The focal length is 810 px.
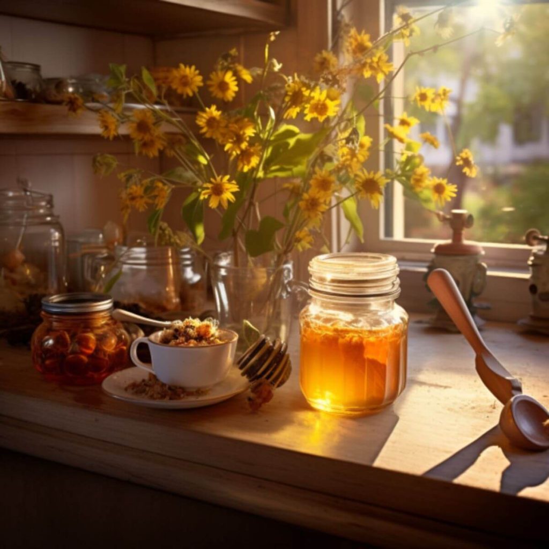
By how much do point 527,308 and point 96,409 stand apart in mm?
880

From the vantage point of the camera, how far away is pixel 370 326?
1.02m

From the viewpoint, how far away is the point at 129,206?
1225 millimetres

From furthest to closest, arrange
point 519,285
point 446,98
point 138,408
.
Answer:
point 519,285, point 446,98, point 138,408

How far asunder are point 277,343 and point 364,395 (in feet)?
0.49

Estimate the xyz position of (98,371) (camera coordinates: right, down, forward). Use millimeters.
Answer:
(-245, 136, 1133)

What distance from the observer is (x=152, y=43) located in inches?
71.2

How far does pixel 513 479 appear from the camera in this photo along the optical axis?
0.82m

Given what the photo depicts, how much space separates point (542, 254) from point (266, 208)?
0.57 metres

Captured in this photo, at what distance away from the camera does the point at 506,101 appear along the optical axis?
1.82 metres

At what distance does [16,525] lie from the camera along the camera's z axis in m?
1.14

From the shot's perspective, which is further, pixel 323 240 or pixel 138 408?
pixel 323 240

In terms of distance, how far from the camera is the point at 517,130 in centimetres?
177

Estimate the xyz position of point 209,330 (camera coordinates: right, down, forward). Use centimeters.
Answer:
(-9, 7, 108)

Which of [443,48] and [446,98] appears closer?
[446,98]

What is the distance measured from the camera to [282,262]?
51.2 inches

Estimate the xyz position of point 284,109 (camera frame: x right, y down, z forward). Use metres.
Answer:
(0.01, -0.24, 1.20)

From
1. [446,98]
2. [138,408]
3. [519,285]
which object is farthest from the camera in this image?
[519,285]

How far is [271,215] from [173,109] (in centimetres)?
30

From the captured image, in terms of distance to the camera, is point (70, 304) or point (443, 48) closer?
point (70, 304)

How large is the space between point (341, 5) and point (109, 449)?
0.99 metres

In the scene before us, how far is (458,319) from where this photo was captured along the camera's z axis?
106 centimetres

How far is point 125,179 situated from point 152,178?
0.18 feet
